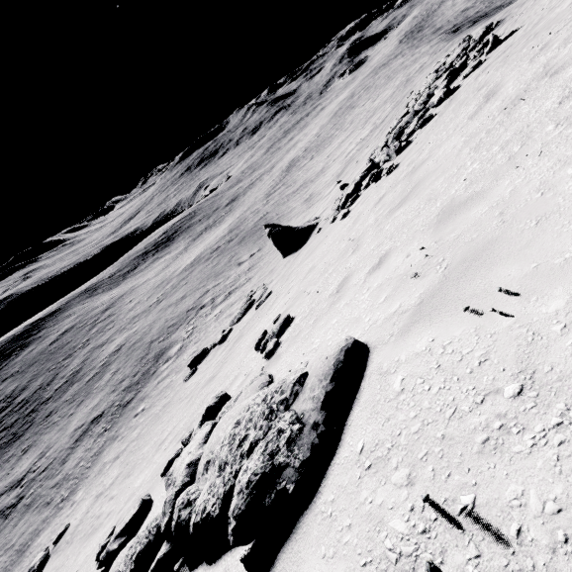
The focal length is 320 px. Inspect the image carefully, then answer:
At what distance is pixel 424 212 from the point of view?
5.01m

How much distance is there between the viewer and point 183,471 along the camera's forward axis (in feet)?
15.2

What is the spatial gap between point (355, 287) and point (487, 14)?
5705 cm

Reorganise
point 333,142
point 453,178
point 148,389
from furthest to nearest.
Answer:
point 333,142 → point 148,389 → point 453,178

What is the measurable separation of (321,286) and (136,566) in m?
5.66

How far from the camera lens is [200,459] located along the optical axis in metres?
4.66

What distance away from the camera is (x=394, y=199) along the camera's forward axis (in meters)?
7.34

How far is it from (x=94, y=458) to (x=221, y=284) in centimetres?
1282

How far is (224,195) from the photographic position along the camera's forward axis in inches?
2823

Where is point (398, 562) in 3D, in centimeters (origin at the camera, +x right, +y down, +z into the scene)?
(57, 138, 161)

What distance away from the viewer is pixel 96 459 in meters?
16.9

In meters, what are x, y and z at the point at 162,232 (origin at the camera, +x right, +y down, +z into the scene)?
(-27.55, -12.27, 71.88)

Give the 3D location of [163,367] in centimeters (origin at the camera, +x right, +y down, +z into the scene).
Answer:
(-742, 494, 1981)

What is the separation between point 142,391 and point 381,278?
754 inches

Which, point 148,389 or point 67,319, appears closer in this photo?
point 148,389

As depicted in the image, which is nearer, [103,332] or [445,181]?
[445,181]

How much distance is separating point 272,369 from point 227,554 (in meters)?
3.21

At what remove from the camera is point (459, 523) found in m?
1.50

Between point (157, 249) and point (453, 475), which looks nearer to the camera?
point (453, 475)

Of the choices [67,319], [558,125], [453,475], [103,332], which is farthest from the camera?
[67,319]

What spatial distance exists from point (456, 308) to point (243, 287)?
1873cm

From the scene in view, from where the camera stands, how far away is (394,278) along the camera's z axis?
162 inches

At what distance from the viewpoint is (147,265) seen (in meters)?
55.5
